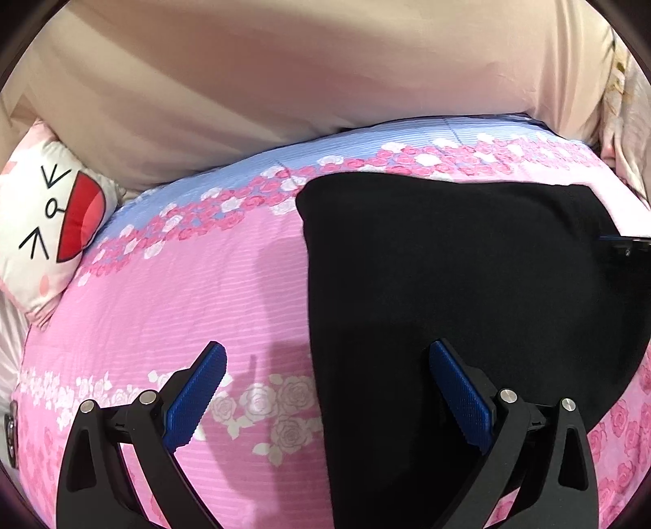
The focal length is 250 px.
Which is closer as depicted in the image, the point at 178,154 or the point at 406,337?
the point at 406,337

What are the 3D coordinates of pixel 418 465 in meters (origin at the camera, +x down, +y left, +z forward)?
(0.085, -0.041, 0.083)

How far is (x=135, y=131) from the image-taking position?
0.965 feet

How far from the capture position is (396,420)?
97 millimetres

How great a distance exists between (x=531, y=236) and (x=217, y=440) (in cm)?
25.7

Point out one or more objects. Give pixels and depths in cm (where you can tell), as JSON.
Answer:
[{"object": "black pants", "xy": [468, 293], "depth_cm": 12.6}, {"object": "beige curtain", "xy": [305, 73], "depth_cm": 26.9}, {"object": "pink floral bedspread", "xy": [183, 309], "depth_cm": 20.9}, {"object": "white cat-face pillow", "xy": [49, 228]}]

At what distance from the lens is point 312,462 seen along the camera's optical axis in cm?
11.5

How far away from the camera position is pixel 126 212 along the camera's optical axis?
408 millimetres

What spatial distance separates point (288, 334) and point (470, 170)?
312 mm

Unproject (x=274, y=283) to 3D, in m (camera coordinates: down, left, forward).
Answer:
(0.008, 0.044, 0.211)

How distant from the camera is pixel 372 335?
12.5 centimetres

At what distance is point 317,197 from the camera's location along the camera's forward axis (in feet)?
0.620

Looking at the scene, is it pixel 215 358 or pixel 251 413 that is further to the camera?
pixel 251 413

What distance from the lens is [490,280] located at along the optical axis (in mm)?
127

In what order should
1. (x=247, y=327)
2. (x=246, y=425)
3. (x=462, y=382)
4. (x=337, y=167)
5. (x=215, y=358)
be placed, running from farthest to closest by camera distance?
(x=337, y=167), (x=247, y=327), (x=246, y=425), (x=215, y=358), (x=462, y=382)

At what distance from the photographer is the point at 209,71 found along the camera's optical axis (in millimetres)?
244

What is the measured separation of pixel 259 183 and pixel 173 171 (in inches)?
8.66

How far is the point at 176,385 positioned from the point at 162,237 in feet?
1.016
